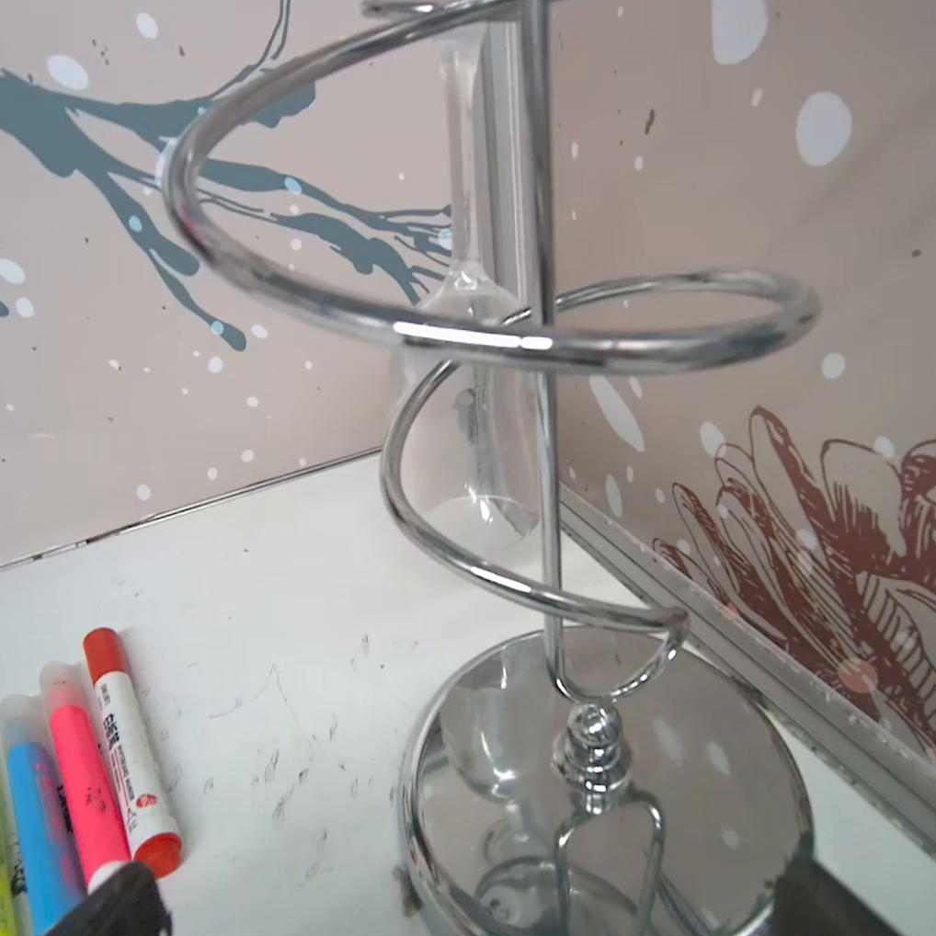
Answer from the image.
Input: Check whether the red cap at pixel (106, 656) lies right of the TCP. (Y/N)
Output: N
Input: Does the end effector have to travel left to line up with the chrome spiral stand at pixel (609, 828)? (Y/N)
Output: N
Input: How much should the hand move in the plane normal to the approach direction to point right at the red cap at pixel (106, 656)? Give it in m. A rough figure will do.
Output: left by 0.18 m, down by 0.10 m
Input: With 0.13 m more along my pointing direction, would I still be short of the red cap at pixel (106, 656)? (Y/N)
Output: Y
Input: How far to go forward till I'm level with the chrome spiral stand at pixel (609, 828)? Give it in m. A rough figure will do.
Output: 0.08 m
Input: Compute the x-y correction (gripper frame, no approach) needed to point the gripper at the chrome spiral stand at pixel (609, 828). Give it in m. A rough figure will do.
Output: right by 0.05 m, down by 0.09 m
